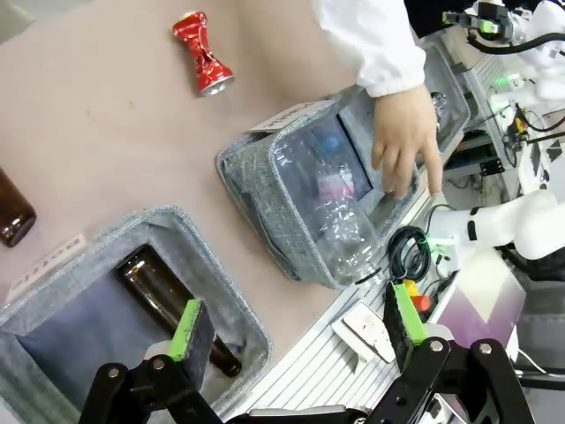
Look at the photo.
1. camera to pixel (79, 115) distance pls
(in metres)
0.345 m.
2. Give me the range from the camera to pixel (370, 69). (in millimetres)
355 mm.
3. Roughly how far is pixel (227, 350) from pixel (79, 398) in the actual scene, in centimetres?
21.7 cm.
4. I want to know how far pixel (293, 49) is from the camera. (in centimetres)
61.3 cm.
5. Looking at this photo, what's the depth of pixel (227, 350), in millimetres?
415 mm.
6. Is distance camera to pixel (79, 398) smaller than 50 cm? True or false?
True.
